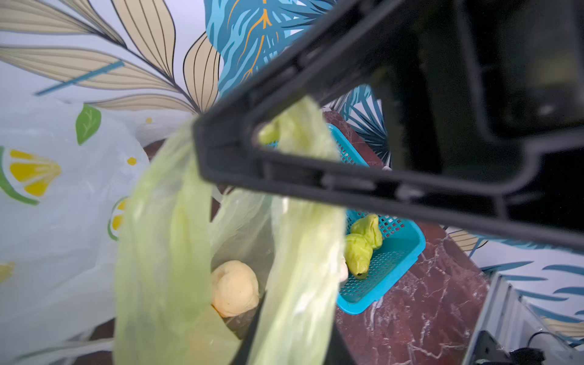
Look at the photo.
please estimate depth for the spot at (264, 17)
a. 161.9 centimeters
b. 86.0 centimeters
c. 305.0 centimeters
d. 45.6 centimeters
Answer:
d
depth from camera for the spot at (295, 28)
a. 31.8 centimeters
b. 52.2 centimeters
Answer:
b
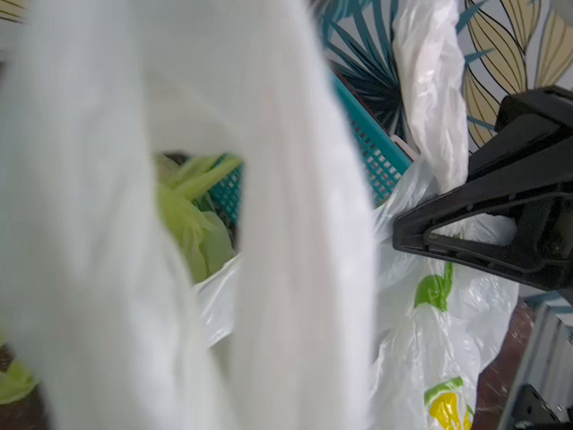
please estimate depth for the spot at (469, 197)
a. 16.2 centimeters
b. 35.0 centimeters
Answer:
a
depth from camera for the spot at (446, 198)
a. 16.5 centimeters
b. 9.4 centimeters
Answer:
a
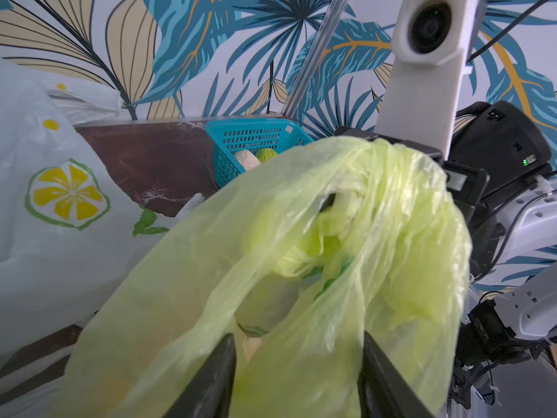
please estimate depth for the spot at (220, 131)
a. 94.0 centimeters
b. 63.6 centimeters
c. 43.1 centimeters
Answer:
c
depth from camera for the spot at (541, 98)
a. 48.7 centimeters
b. 25.0 centimeters
c. 185.1 centimeters
d. 94.9 centimeters
Answer:
a
